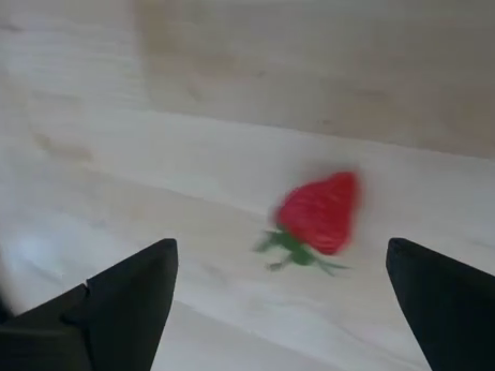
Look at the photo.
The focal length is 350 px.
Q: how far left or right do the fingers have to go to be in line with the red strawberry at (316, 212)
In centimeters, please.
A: right by 1.4
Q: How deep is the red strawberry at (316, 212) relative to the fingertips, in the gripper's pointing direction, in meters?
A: 0.029
